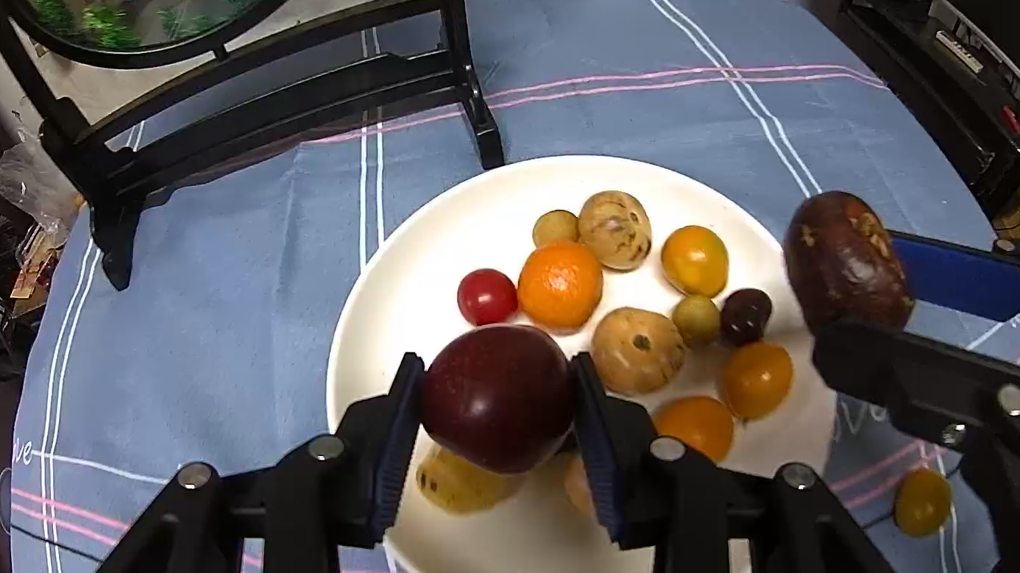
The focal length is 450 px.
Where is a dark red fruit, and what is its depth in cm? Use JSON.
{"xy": [496, 393], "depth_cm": 9.7}
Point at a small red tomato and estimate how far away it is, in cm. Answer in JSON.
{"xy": [488, 296], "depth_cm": 22.4}
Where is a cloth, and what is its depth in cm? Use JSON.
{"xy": [713, 81], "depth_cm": 33.0}
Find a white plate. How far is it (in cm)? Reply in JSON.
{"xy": [533, 566], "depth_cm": 16.5}
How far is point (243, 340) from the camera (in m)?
0.25
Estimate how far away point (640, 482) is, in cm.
7.1
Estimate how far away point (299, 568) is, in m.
0.05
